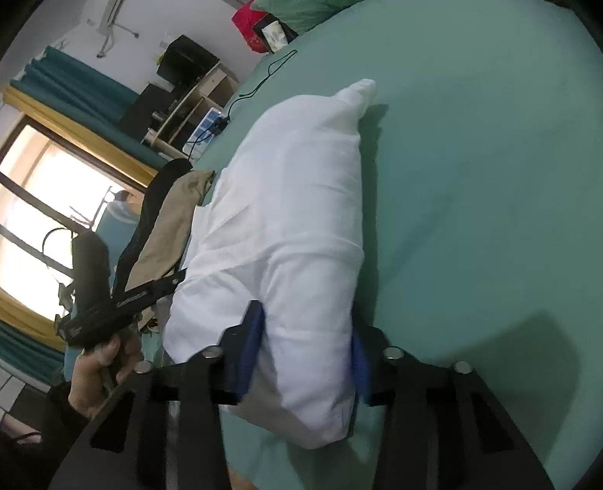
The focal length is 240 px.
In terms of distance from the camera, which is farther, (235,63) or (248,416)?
(235,63)

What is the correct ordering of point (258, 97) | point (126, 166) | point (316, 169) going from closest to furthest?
point (316, 169) < point (258, 97) < point (126, 166)

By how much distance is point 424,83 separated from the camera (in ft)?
0.492

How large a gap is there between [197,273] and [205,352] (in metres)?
0.078

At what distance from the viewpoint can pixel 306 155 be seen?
4.93 inches

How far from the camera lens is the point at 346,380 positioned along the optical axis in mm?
88

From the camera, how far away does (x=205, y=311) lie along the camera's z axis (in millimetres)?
126

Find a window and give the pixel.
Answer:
(32,211)

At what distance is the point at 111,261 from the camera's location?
0.871 m

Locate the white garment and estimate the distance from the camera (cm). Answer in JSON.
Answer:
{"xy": [289, 209], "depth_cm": 11.5}

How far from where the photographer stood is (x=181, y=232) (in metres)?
0.382

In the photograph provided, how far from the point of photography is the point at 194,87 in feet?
4.545

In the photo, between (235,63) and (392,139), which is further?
(235,63)

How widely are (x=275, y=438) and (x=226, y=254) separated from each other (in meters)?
0.119

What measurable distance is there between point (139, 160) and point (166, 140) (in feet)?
0.812

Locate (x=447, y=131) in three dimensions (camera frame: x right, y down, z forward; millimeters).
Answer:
(94, -75, 120)

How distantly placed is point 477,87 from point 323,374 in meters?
0.211

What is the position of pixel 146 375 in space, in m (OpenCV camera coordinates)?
(-0.053, 0.044, 0.060)

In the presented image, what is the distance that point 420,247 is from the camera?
0.356ft
